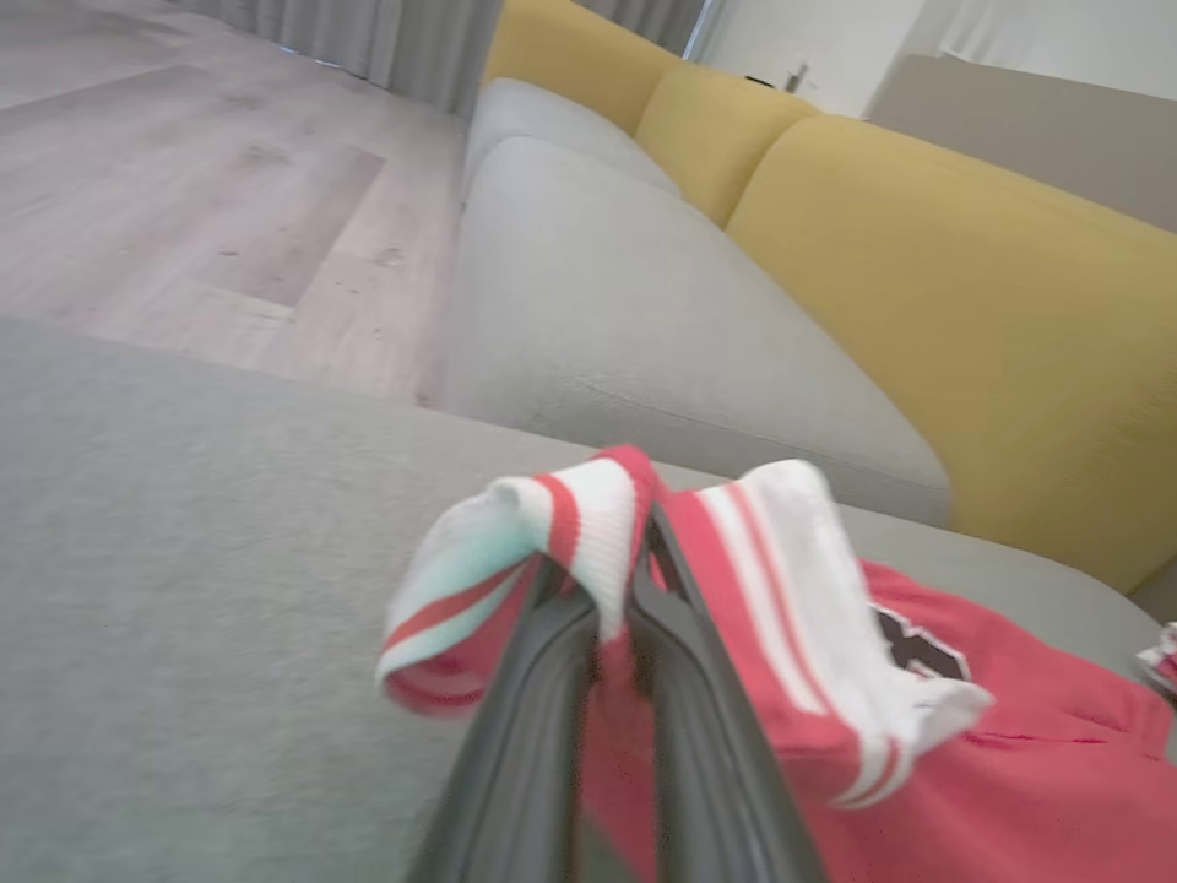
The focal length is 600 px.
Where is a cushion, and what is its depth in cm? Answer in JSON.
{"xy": [634, 341], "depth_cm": 57.5}
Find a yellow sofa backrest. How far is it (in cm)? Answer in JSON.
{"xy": [1102, 366], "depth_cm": 63.1}
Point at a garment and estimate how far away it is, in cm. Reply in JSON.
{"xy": [960, 786], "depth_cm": 17.8}
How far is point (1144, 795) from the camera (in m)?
0.208
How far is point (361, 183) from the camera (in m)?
1.681
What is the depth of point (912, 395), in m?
0.845
